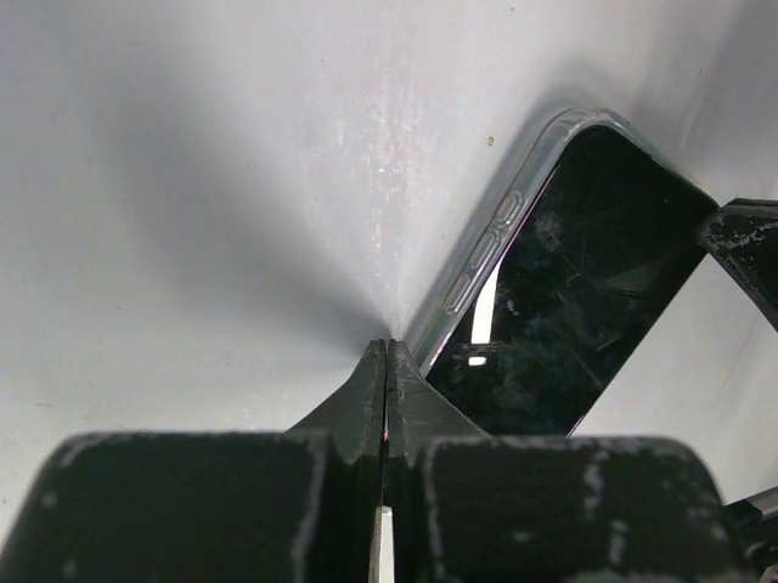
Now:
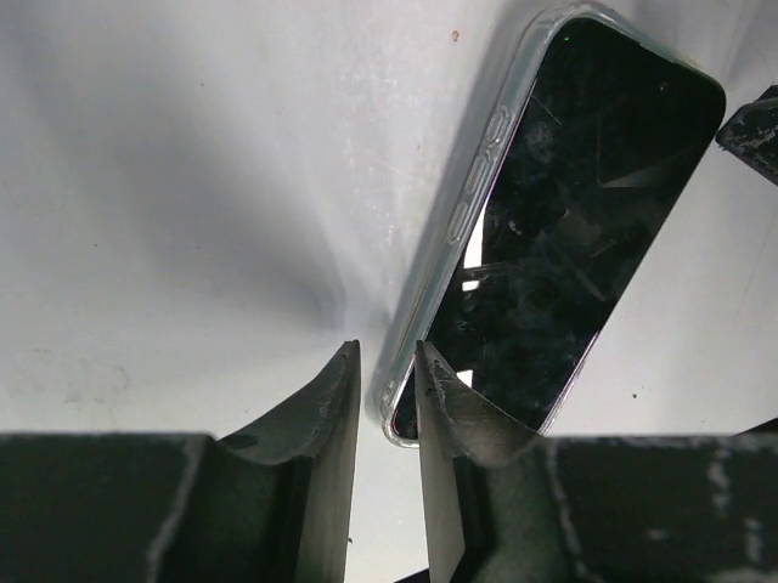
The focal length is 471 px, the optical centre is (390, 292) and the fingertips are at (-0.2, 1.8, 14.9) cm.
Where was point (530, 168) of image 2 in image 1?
[536, 253]
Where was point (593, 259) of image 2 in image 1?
[585, 348]
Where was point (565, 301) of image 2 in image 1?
[550, 386]
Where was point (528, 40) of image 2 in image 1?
[549, 135]
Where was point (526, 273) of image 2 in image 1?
[517, 353]
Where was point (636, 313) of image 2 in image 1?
[617, 402]
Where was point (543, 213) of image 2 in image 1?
[542, 298]
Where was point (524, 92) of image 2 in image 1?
[539, 183]
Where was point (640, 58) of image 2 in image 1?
[647, 169]
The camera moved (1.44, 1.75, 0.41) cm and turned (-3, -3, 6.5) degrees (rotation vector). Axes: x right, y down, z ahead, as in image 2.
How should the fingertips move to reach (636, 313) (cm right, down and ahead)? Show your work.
Same point in image 1: (617, 402)
Lens distortion: small
Corrected for the turn = (617, 402) rotated by (3, 3, -6.5) degrees = (656, 351)
Parallax in y = 351 − 313 = 38 px
Pixels from centre = 351 − 292 = 59 px
Depth = (focal length × move down − pixels from centre × move ahead) / parallax = (471 × 1.75 − 59 × 0.41) / 38 = (824.25 − 24.19) / 38 = 800.06 / 38 = 21.1 cm
Right of the camera ≈ 11.2 cm
Down from the camera ≈ 1.0 cm
From the fingertips = (right, down, depth) − fingertips = (11.2, 1.0, 21.1) − (-0.2, 1.8, 14.9) = (11.4, -0.8, 6.2) cm
Would closing now pinch that exact spot? no
